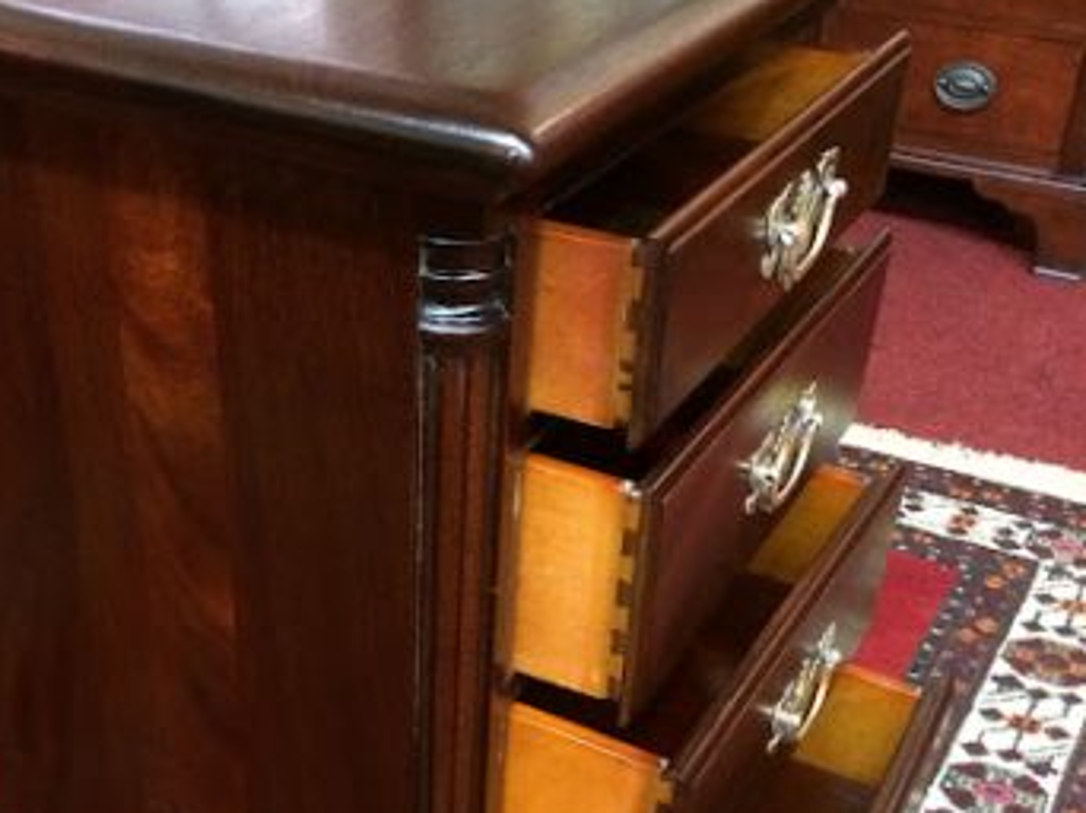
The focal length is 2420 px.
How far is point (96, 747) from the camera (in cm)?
149.6
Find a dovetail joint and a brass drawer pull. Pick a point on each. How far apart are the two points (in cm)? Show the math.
Dovetail joint: pixel (623, 589), depth ~ 131.3 cm
Brass drawer pull: pixel (801, 220), depth ~ 142.8 cm
Offset across the image ~ 24.4 cm
Depth offset = 142.8 - 131.3 = 11.5 cm
Distance = sqrt(offset across the image**2 + depth offset**2) = sqrt(24.4**2 + 11.5**2) = 27.0 cm
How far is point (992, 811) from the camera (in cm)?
194.6
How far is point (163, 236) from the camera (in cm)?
127.7
